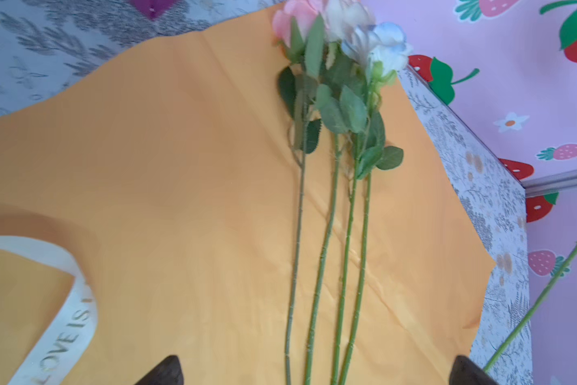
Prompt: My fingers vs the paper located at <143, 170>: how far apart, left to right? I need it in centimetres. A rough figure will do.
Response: left by 14

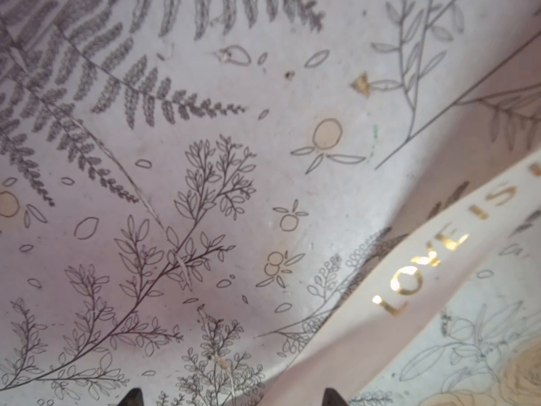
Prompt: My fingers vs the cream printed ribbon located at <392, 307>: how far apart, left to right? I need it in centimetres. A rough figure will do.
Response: right by 6

